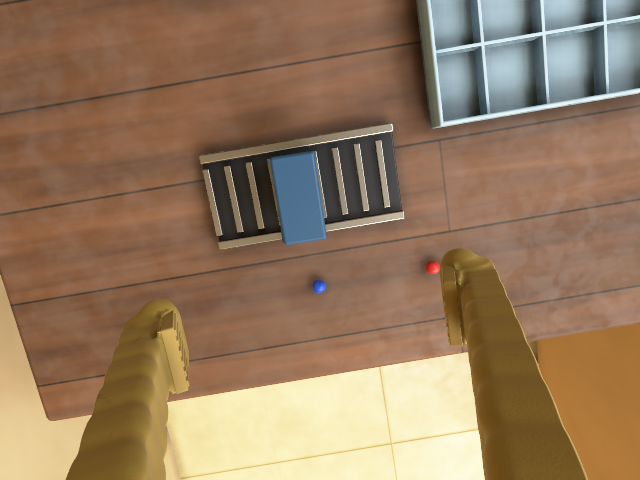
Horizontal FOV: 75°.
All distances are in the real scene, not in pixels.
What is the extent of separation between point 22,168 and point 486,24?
600 millimetres

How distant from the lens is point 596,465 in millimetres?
1225

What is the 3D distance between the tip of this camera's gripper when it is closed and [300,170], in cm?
25.2

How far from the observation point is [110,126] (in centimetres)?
51.5

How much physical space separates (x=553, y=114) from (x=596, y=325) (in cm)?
29.9

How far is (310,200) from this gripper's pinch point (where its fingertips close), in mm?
244

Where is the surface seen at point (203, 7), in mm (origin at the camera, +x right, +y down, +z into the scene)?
(-139, -277, 493)

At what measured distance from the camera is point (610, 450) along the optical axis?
45.05 inches

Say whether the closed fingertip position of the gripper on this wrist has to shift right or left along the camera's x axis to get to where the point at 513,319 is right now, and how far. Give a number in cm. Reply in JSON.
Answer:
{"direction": "right", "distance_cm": 7.1}

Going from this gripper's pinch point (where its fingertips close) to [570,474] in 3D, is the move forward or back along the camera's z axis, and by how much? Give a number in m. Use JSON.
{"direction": "back", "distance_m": 0.153}

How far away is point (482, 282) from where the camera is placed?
0.612 feet

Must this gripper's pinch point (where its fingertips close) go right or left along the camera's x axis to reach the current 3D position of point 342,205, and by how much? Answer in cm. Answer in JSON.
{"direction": "right", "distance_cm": 3.2}

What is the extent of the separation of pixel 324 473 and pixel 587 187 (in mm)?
1451

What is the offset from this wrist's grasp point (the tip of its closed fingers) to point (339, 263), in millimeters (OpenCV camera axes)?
(30, -6, 323)

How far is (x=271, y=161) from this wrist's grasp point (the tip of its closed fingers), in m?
0.259

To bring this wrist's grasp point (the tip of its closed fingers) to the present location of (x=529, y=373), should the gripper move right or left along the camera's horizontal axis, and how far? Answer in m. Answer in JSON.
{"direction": "right", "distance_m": 0.061}

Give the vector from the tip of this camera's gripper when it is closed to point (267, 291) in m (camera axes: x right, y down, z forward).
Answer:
(-0.067, 0.032, 0.328)

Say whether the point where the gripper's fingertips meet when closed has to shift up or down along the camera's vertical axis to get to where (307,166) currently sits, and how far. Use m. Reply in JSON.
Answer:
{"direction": "up", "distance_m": 0.118}

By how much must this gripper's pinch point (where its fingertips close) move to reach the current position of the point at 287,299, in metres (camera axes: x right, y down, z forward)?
(-0.040, 0.043, 0.331)

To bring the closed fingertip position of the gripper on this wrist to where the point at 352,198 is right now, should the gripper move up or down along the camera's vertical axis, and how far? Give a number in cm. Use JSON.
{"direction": "up", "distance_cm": 9.1}
